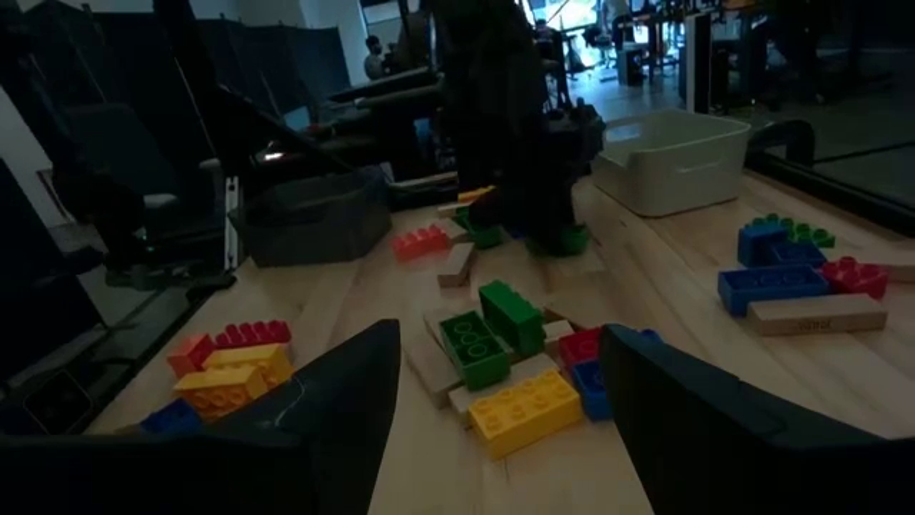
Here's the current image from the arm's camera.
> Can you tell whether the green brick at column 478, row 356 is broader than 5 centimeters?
no
